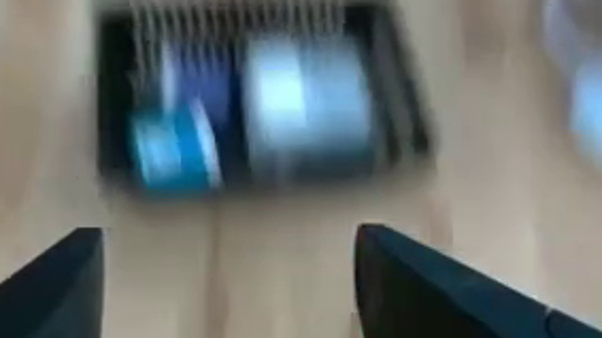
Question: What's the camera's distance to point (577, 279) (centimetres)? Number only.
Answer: 36.2

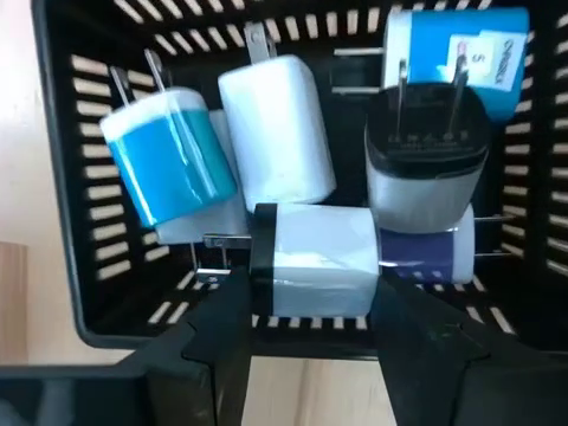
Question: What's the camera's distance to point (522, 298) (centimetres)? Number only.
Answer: 12.0

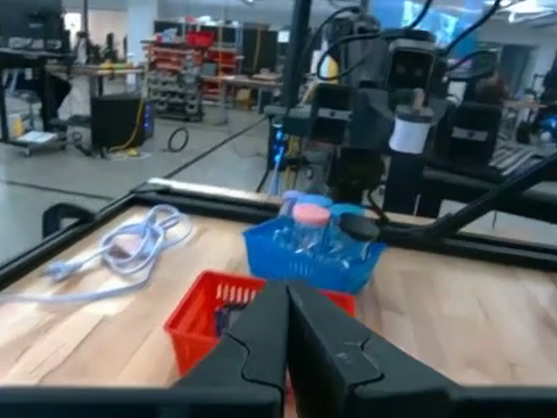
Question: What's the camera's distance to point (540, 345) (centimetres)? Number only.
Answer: 48.1

